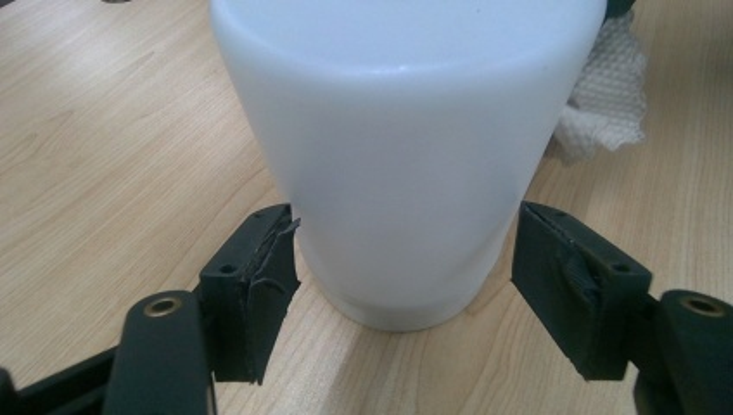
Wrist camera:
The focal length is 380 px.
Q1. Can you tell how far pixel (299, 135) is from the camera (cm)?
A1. I'd estimate 8.0 centimeters.

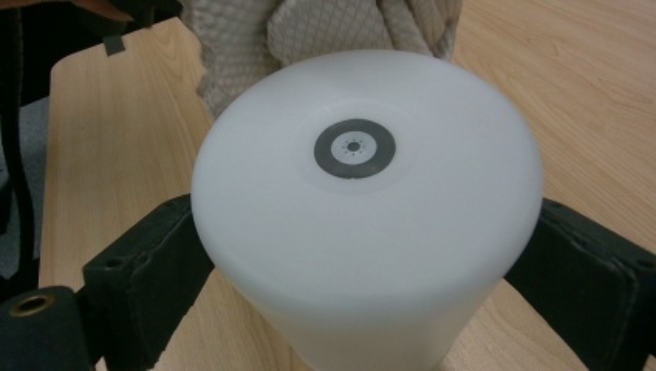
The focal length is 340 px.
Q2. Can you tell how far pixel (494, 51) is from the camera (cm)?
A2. I'd estimate 28.7 centimeters.

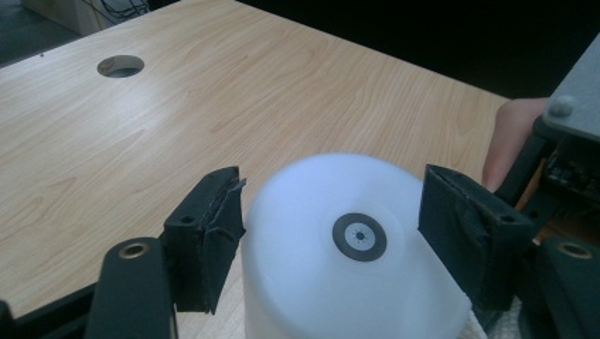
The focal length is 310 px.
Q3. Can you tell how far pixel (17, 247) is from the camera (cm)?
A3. I'd estimate 20.6 centimeters.

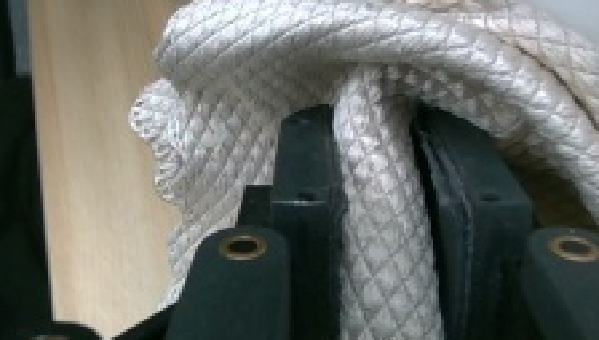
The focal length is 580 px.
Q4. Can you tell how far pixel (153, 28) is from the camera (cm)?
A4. I'd estimate 24.4 centimeters.

